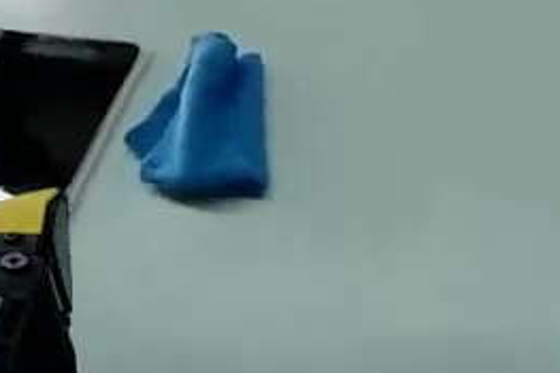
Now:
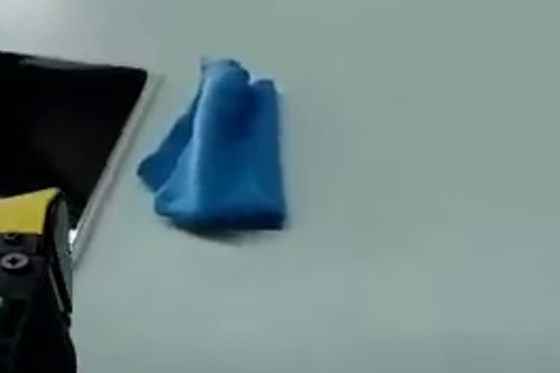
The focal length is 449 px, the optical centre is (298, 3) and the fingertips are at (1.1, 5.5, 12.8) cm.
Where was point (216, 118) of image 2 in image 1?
[203, 89]
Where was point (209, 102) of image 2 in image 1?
[197, 73]
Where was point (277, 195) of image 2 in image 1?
[261, 164]
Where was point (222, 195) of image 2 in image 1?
[206, 162]
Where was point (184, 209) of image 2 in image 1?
[168, 176]
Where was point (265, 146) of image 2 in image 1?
[250, 116]
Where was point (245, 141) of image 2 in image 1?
[231, 111]
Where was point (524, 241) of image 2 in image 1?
[513, 227]
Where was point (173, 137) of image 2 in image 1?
[161, 107]
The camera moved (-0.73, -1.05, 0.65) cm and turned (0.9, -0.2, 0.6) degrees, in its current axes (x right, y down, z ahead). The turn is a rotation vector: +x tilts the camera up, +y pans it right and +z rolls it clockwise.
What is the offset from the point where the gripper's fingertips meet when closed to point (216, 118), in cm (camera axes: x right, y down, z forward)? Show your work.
In image 1: (203, 89)
Lens distortion: small
Without the rotation = (203, 89) rotated by (-0.9, 0.2, -0.6) degrees = (205, 97)
Disparity in y = 97 - 118 = -21 px
Pixels from centre = 97 - 3 = 94 px
Depth = (focal length × move down - pixels from centre × move ahead) / disparity = (449 × (-1.05) - 94 × 0.65) / (-21) = (-471.45 - 61.1) / (-21) = -532.55 / (-21) = 25.4 cm
Right of the camera ≈ -4.8 cm
Down from the camera ≈ 6.7 cm
Offset = (right, down, depth) - fingertips = (-4.8, 6.7, 25.4) - (1.1, 5.5, 12.8) = (-5.9, 1.2, 12.6) cm
Between the fingers? no
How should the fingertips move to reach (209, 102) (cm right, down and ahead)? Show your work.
In image 1: (197, 73)
Lens distortion: small
Without the rotation = (197, 73) rotated by (-0.9, 0.2, -0.6) degrees = (199, 81)
Disparity in y = 81 - 102 = -21 px
Pixels from centre = 81 - 3 = 78 px
Depth = (focal length × move down - pixels from centre × move ahead) / disparity = (449 × (-1.05) - 78 × 0.65) / (-21) = (-471.45 - 50.7) / (-21) = -522.15 / (-21) = 24.9 cm
Right of the camera ≈ -5.1 cm
Down from the camera ≈ 5.6 cm
Offset = (right, down, depth) - fingertips = (-5.1, 5.6, 24.9) - (1.1, 5.5, 12.8) = (-6.2, 0.1, 12.1) cm
Between the fingers? no
